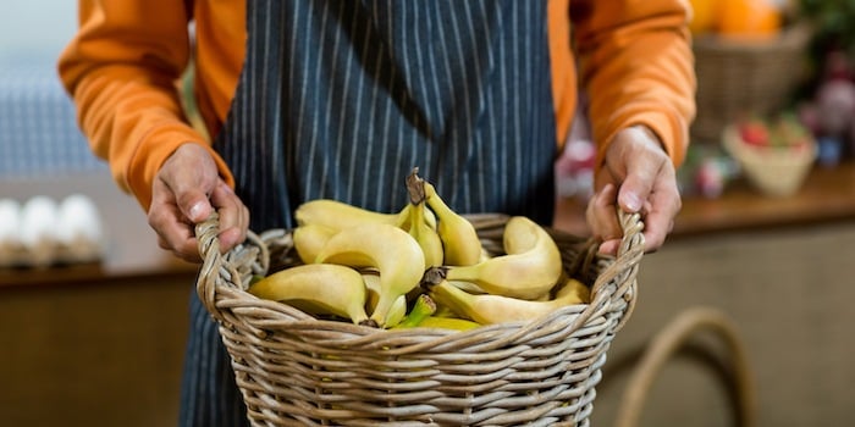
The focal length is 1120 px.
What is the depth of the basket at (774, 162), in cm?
219.9
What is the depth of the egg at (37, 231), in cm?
187.1
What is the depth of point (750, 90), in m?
2.299
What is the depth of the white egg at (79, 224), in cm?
188.3
